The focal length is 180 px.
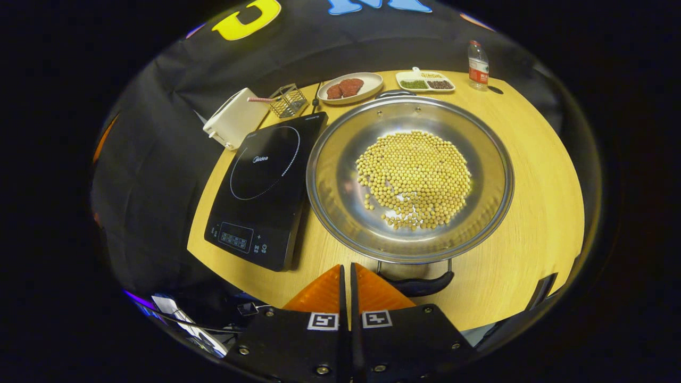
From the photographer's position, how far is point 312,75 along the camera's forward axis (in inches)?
19.12

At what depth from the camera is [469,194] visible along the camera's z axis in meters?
0.190

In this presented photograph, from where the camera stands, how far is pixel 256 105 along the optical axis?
445 millimetres

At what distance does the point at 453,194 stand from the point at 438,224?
0.054 m

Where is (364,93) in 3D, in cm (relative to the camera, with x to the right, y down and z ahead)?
(6.8, -32.0, 34.7)

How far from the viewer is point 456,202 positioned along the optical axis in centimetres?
19.6

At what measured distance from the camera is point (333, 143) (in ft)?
0.843

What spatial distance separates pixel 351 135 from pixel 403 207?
154 millimetres

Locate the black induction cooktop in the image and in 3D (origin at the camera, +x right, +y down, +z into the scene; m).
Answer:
[266, 186], at (-0.129, -0.045, 0.301)

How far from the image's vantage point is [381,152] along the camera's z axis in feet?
0.868

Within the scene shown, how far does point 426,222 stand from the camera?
204 mm

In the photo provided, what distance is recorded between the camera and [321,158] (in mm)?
245

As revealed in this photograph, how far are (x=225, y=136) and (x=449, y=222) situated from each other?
58.5 cm

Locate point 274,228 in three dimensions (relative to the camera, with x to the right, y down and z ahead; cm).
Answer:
(-9.8, 3.6, 26.1)

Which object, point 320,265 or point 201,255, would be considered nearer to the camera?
point 320,265

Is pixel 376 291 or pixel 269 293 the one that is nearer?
pixel 376 291

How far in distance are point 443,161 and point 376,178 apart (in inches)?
4.37

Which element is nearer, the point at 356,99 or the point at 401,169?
the point at 401,169
